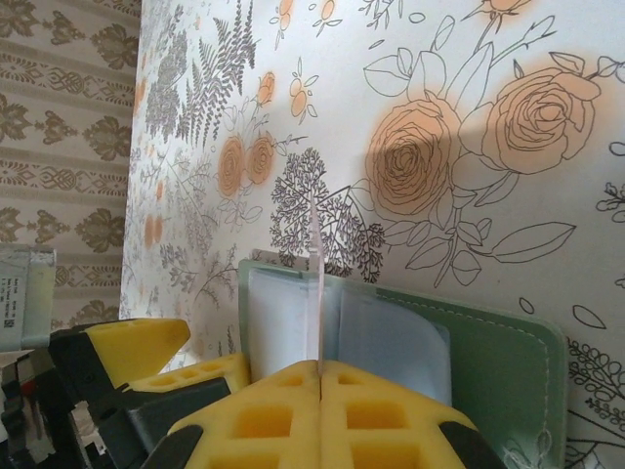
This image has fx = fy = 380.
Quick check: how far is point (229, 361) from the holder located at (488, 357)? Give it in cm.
12.6 cm.
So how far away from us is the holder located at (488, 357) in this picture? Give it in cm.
10.0 cm.
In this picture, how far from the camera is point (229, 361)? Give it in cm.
18.5 cm.
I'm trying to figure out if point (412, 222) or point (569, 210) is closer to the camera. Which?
Point (569, 210).
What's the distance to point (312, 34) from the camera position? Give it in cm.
17.8 cm.
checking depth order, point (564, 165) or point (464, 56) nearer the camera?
Point (564, 165).
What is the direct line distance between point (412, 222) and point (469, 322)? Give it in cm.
3.6 cm.
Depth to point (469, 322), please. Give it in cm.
10.5 cm.
